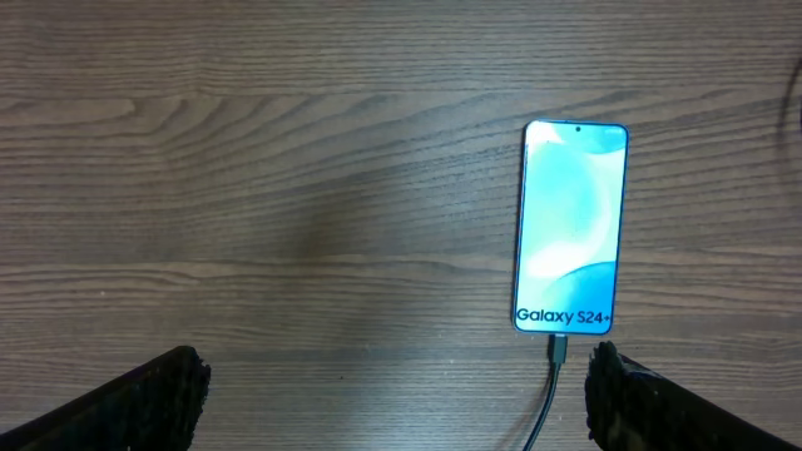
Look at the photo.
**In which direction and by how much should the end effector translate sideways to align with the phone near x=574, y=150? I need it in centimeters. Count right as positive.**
12.6

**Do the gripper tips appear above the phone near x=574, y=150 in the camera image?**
no

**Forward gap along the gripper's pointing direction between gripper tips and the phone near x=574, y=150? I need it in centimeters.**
21.9

